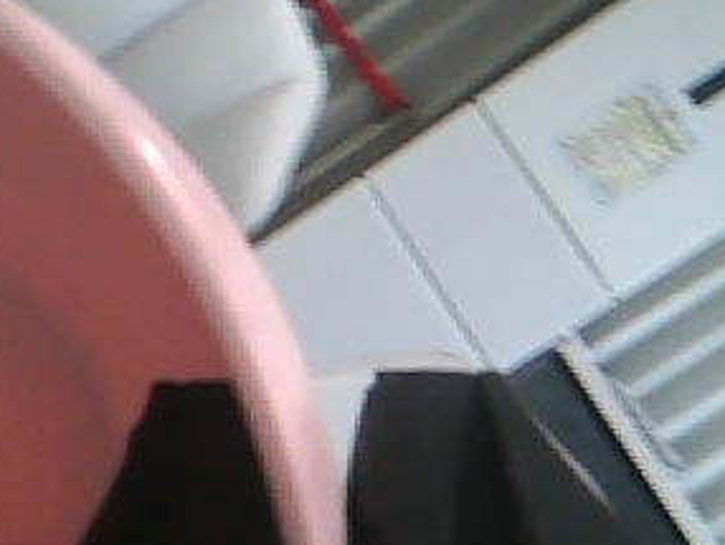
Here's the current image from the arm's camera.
i need the depth for pixel (574, 485)
Use meters.
Answer:
0.09 metres
farther from camera: pixel (153, 46) or pixel (538, 323)?
Answer:
pixel (538, 323)
Is the distance from the camera to pixel (72, 404) smaller than the distance from the camera to pixel (290, 13)? True or false?
Answer:
true
Between pixel (72, 404) and pixel (290, 13), how far is it (meters)?
Answer:
1.40 metres
